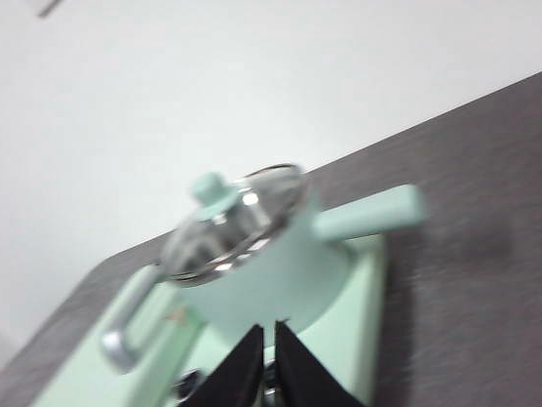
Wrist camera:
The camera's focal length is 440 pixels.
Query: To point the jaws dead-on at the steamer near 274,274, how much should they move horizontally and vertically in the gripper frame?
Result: Right by 0.005m, down by 0.079m.
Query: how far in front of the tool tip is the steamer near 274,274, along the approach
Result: 0.198m.
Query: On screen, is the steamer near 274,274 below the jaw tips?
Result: No.
